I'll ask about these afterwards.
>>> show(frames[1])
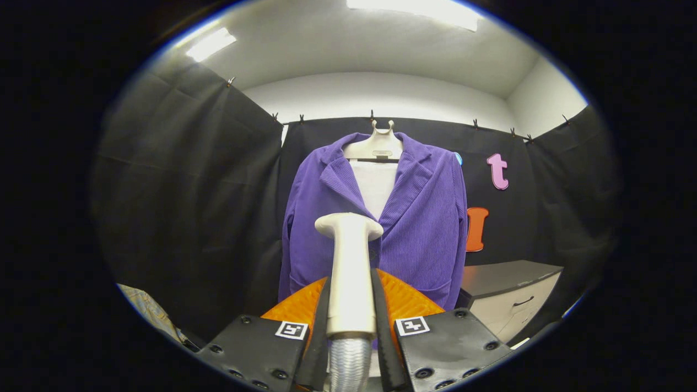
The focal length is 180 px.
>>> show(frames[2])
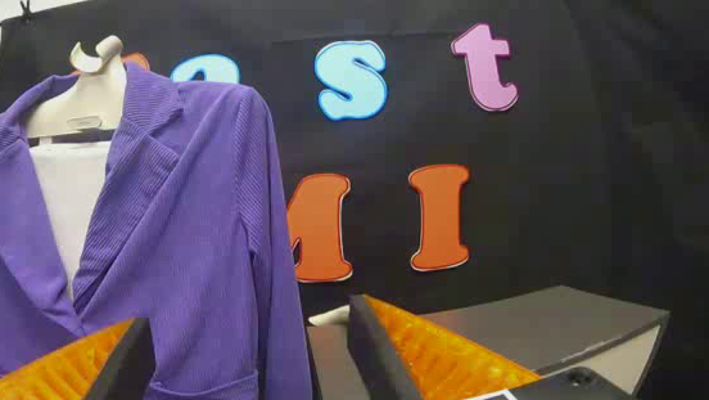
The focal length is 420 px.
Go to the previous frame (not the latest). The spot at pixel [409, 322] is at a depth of 2 in.
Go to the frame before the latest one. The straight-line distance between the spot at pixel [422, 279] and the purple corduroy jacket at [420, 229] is 5 in.
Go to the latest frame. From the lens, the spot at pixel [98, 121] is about 16 in away.
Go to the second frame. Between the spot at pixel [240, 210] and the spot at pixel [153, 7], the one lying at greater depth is the spot at pixel [153, 7].
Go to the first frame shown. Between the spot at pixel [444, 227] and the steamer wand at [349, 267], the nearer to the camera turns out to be the steamer wand at [349, 267].
